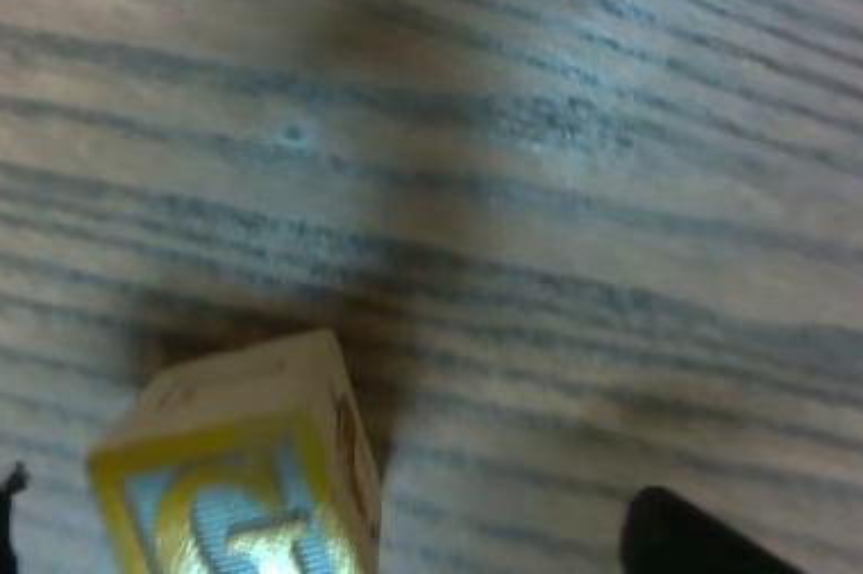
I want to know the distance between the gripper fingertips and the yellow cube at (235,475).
~1.7 centimetres.

